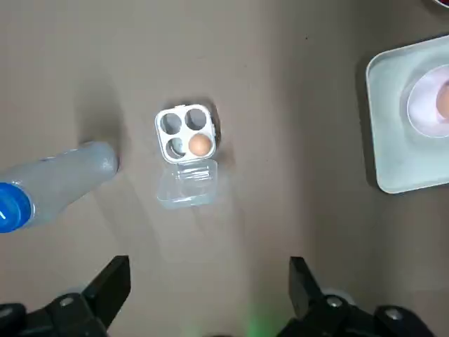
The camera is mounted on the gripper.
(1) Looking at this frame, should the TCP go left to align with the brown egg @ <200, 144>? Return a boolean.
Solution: True
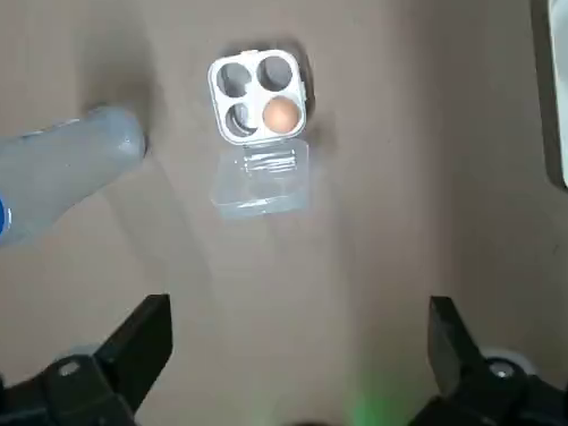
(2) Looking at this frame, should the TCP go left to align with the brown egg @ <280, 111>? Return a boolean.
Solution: True
